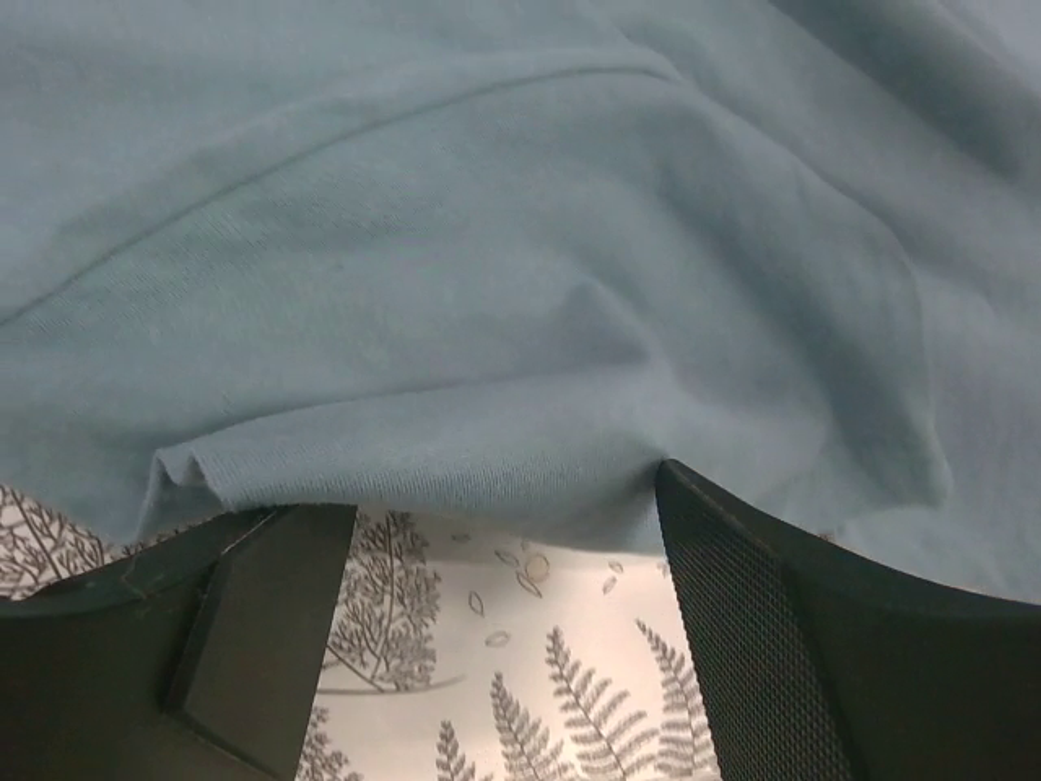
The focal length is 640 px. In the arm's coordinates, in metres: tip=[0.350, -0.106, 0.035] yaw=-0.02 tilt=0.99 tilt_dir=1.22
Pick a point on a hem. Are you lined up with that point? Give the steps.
Hem: at (488, 472)
Going straight down, the gripper lands at: (501, 473)
Gap right in the image ≈ -0.011 m
Gap up in the image ≈ 0.002 m
Image right, in the arm's axes = (cos(yaw), sin(yaw)) = (cos(-0.02), sin(-0.02)) = (1.000, -0.020)
Image up, in the arm's axes = (-sin(yaw), cos(yaw)) = (0.020, 1.000)
Move = gap right × image right + gap up × image up = -0.011 × (1.000, -0.020) + 0.002 × (0.020, 1.000) = (-0.011, 0.002) m
Goal = tip + move = (0.350, -0.106) + (-0.011, 0.002) = (0.339, -0.104) m
Distance to move = √((-0.011)² + 0.002²) = 0.011 m
Lined up (within 0.02 m)? 0.011 < 0.02, so yes
